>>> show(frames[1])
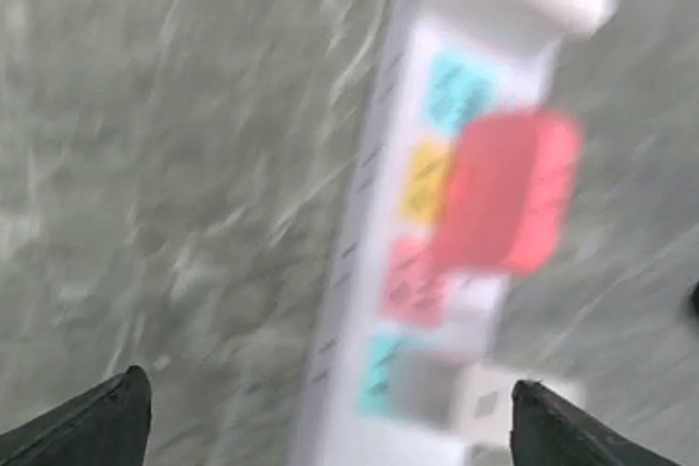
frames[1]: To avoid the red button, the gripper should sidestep left.
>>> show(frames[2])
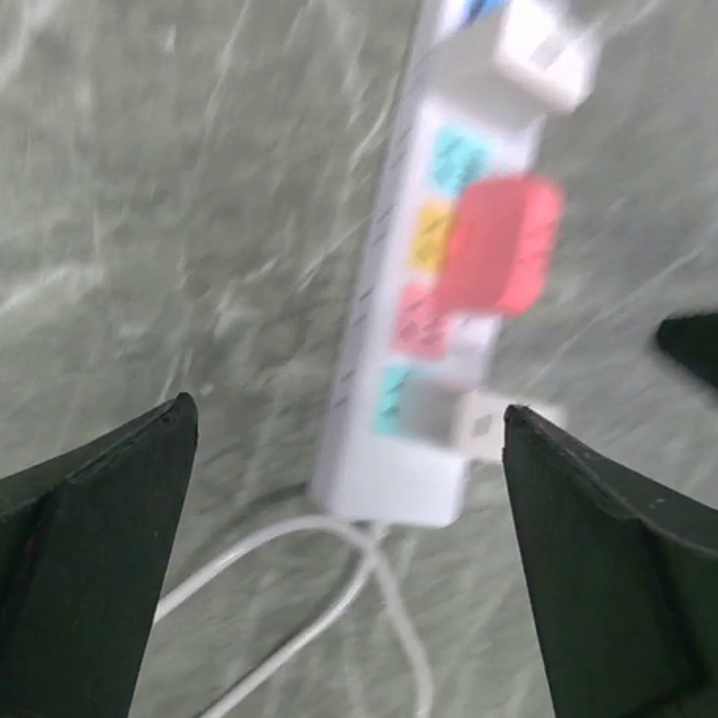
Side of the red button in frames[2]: right.
